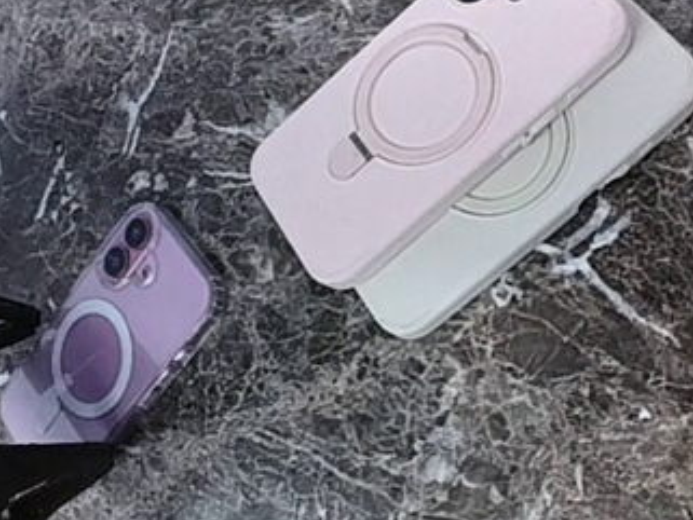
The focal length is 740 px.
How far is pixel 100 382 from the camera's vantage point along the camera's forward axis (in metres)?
0.331

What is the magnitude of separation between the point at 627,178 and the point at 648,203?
0.041 ft

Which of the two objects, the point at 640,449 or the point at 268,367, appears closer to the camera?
the point at 640,449

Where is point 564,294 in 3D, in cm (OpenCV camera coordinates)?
(7.7, 1.2, 25.3)

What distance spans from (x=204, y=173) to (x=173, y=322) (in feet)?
0.231

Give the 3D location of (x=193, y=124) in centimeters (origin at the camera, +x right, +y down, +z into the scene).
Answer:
(-7.4, -6.5, 34.8)

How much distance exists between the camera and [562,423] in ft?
0.802

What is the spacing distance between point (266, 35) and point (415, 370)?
6.82 inches

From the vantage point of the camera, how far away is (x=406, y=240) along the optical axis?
0.262m

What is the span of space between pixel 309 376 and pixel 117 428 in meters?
0.101

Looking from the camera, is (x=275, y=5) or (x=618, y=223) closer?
(x=618, y=223)

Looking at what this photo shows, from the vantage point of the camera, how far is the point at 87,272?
35.1 centimetres

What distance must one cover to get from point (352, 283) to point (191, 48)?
16.6 cm

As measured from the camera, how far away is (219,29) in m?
0.353

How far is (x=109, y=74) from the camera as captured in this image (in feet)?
1.265

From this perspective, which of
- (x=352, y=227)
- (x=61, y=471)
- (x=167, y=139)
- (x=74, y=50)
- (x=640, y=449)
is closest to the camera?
(x=640, y=449)

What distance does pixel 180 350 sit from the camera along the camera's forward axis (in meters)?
0.319

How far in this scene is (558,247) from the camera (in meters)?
0.258

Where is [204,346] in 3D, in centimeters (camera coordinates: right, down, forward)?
(-6.3, 3.8, 31.9)

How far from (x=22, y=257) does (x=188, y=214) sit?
0.123 metres

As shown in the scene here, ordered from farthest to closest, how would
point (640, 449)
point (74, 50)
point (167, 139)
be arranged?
point (74, 50) → point (167, 139) → point (640, 449)

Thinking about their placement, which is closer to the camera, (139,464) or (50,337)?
(139,464)

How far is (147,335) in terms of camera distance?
325 mm
